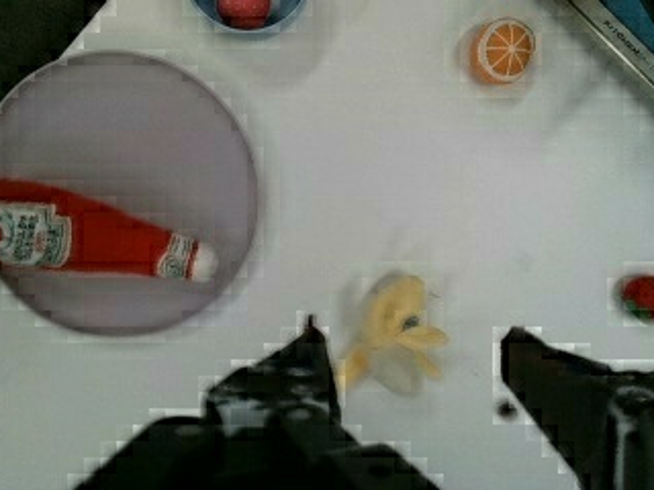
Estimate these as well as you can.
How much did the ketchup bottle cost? Can't tell from the photo.
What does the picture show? A black gripper over a white surface with a small yellow toy, a red ketchup bottle on a round plate, an orange piece, and a blue bowl holding something red.
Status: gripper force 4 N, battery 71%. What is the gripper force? The gripper force is 4 N.
Checking: how far is the point at pixel (397,331) from my camera right now? 0.578 m
